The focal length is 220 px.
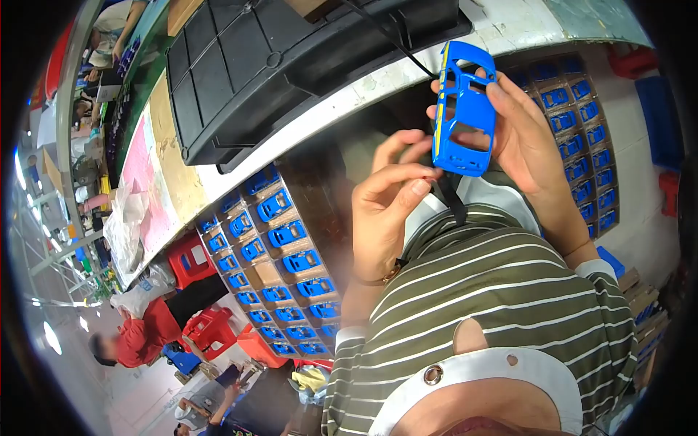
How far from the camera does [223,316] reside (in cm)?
170.4

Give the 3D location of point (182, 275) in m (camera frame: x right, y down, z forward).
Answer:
(-1.151, 0.423, 1.117)

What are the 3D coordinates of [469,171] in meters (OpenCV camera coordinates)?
(0.093, -0.033, 0.161)

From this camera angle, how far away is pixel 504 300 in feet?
0.494

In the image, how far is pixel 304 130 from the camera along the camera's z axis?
289mm

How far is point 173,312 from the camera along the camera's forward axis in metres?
0.986

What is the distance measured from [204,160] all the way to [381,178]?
27.6cm

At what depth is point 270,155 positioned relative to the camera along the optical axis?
31.7 centimetres

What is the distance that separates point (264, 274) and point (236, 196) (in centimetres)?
27.4

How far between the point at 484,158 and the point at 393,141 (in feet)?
0.296

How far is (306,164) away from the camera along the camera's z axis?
56.4cm

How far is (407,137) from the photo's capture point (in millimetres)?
201

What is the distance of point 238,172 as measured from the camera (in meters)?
0.344

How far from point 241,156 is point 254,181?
22.5cm

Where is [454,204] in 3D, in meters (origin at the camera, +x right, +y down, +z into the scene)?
(0.166, -0.011, 0.346)

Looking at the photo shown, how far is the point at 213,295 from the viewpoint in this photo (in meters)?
1.312

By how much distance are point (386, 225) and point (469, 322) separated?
116mm

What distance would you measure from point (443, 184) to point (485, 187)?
0.273ft
